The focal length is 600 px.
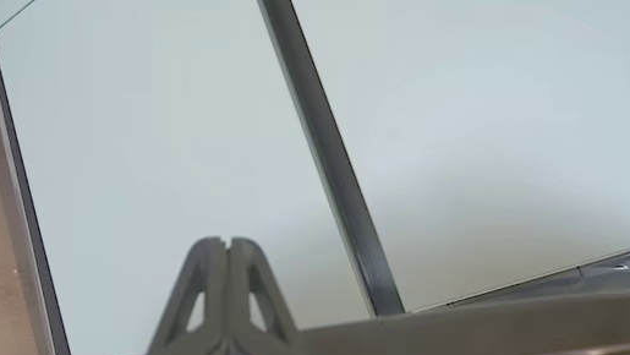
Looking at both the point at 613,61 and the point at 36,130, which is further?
the point at 36,130

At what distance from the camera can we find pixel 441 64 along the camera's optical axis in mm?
517

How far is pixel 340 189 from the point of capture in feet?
1.787

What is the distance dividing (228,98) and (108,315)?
27.1 centimetres

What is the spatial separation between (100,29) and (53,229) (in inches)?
9.37

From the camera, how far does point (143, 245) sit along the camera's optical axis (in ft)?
2.046

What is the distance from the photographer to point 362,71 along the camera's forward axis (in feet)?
1.776

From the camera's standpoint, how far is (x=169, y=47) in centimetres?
62.1

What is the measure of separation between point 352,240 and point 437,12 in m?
0.204

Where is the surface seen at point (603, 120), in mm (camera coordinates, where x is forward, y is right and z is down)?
(473, 209, -42)

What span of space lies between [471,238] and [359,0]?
0.225m

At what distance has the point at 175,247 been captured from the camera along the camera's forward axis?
2.002ft

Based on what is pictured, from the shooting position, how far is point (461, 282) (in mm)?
504

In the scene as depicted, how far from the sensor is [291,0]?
0.571 metres

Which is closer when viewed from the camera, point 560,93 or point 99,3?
point 560,93

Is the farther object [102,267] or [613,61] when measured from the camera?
[102,267]

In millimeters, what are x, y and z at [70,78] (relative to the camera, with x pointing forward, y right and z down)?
(674, -282, -115)

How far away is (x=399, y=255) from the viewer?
0.523 metres

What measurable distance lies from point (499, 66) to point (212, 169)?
273 mm

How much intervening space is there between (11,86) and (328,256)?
0.462 meters

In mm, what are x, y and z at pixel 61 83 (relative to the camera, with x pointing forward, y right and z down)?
(678, -295, -110)
